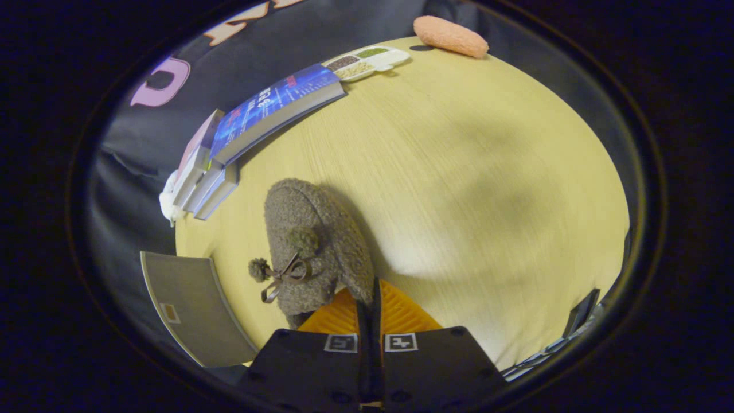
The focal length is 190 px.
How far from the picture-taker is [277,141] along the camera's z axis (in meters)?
0.270

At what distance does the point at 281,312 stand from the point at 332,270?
0.577 feet

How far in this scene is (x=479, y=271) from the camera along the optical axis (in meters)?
0.152

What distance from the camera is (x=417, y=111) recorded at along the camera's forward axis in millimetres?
206

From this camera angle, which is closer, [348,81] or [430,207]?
[430,207]

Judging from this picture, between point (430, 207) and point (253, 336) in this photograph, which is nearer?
point (430, 207)

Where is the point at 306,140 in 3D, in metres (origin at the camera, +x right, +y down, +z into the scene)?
(-0.098, -0.127, 0.250)

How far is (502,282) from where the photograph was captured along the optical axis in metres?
0.141

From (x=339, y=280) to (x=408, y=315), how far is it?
0.173ft

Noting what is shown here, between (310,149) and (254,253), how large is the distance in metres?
0.197

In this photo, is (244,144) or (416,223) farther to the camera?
(244,144)

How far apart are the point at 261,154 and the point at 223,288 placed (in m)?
0.306

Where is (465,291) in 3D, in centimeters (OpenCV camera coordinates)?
(9.0, 8.6, 15.1)

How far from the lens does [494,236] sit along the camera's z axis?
155 millimetres

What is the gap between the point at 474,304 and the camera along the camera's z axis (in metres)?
0.145

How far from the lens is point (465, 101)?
0.615 feet

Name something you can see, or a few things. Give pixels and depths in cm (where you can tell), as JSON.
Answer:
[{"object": "pale wood-grain worktop", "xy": [487, 172], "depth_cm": 16.7}, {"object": "thin brown bow", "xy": [284, 278]}]

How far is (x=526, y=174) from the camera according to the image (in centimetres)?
15.1
